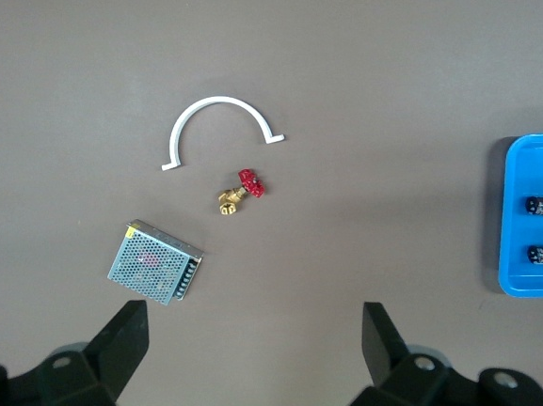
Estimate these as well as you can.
tcp to the valve at (252,185) along the approach axis, how far
Give it in m. A rough figure will do. Answer: 0.40 m.
can u tell if the valve at (252,185) is left or right of gripper Answer: Left.
